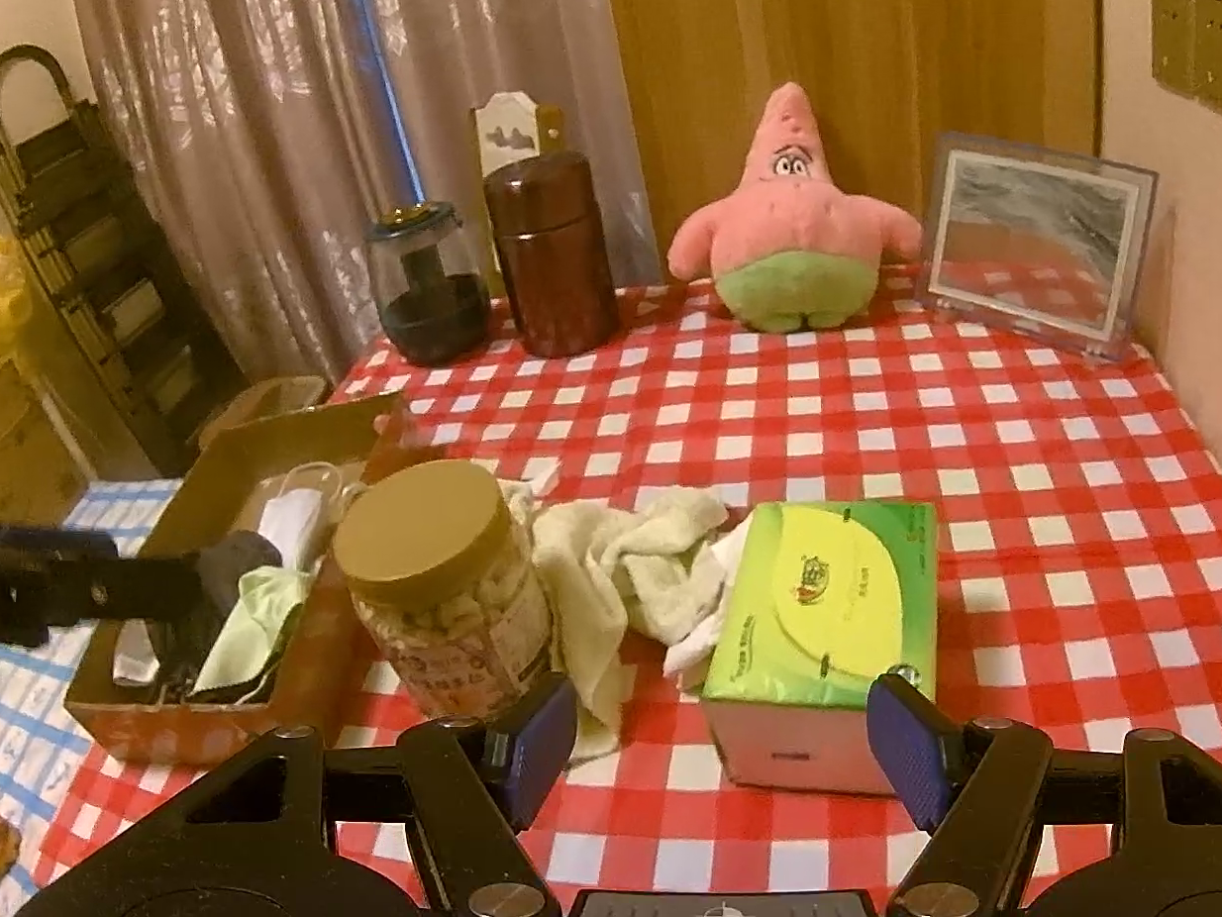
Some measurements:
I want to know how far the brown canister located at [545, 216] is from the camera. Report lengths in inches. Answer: about 25.6 in
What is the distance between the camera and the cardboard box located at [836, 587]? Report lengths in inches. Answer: about 13.2 in
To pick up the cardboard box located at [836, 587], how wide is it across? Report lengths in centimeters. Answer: about 9.4 cm
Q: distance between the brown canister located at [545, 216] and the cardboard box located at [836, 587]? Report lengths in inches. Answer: about 19.6 in
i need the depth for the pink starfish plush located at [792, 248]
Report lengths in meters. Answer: about 0.633 m
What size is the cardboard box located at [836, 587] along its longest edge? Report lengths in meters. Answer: about 0.143 m
